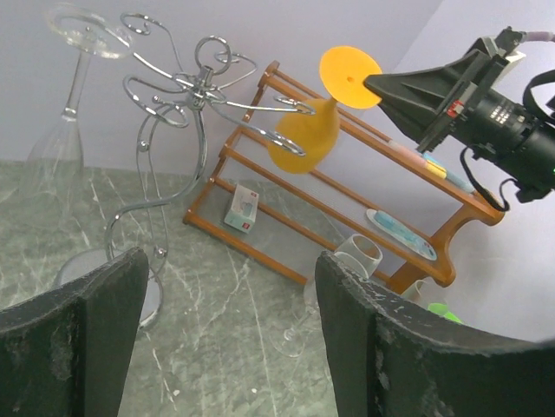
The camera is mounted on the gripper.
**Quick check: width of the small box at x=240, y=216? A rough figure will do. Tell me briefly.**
Best guess: 6 cm.

